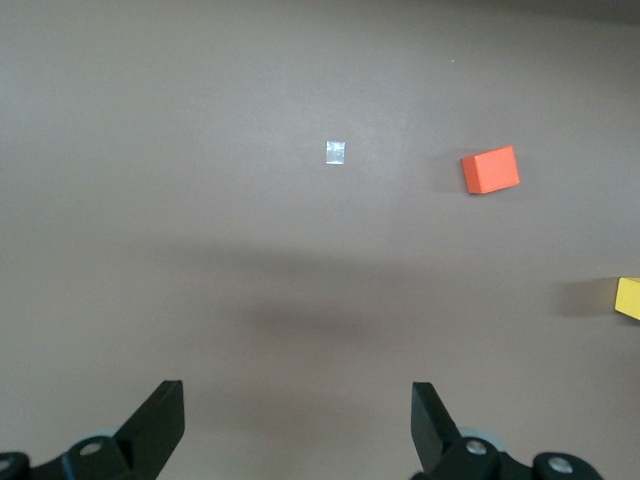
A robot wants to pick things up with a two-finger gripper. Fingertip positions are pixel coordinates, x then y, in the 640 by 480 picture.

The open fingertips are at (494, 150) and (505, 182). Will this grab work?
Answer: No

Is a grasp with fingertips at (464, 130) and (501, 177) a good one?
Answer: No

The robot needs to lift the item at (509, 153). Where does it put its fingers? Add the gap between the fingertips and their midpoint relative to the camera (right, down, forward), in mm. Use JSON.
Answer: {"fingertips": [[475, 147], [499, 193]], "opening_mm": 70, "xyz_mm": [219, -98, 514]}

